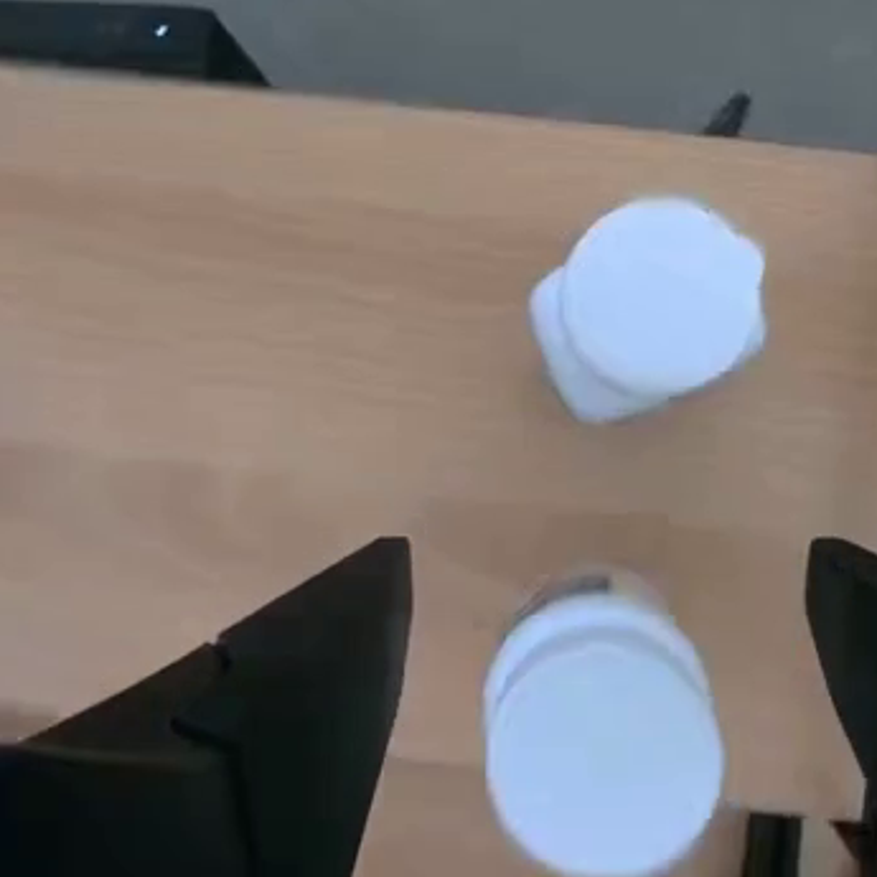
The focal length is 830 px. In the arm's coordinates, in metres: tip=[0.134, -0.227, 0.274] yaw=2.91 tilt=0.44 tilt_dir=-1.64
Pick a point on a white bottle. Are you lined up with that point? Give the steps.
White bottle: pixel (644, 308)
Going straight down, the gripper lands at: (612, 525)
Error right in the picture ≈ 0.006 m
Error up in the picture ≈ 0.045 m
Picture right, in the arm's axes = (cos(yaw), sin(yaw)) = (cos(2.91), sin(2.91)) = (-0.973, 0.230)
Picture up, in the arm's axes = (-sin(yaw), cos(yaw)) = (-0.230, -0.973)
Move = error right * picture right + error up * picture up = 0.006 * (-0.973, 0.230) + 0.045 * (-0.230, -0.973) = (-0.016, -0.042) m
Goal = tip + move = (0.134, -0.227) + (-0.016, -0.042) = (0.118, -0.269) m
Distance to move = sqrt((-0.016)^2 + (-0.042)^2) = 0.045 m
Lined up (within 0.02 m)? 0.045 >= 0.02, so no
